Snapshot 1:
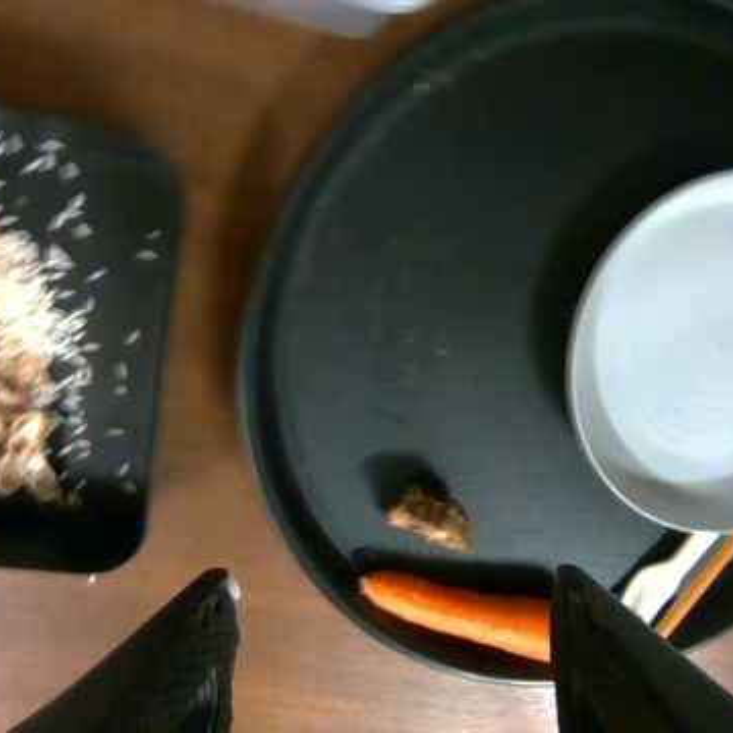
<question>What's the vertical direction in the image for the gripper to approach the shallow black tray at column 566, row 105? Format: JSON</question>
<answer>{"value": "up"}</answer>
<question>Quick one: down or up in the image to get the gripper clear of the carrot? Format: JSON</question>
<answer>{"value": "up"}</answer>
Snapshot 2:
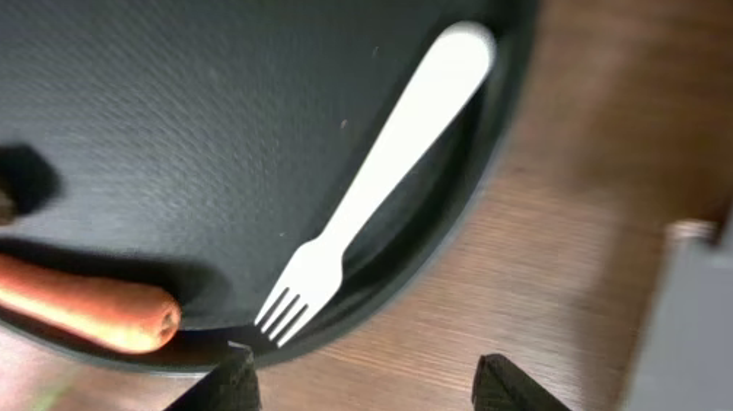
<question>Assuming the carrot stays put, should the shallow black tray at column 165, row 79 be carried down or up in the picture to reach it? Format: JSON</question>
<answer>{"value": "down"}</answer>
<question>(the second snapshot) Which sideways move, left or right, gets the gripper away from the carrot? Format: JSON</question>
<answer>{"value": "right"}</answer>
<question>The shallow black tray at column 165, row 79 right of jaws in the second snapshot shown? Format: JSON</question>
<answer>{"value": false}</answer>
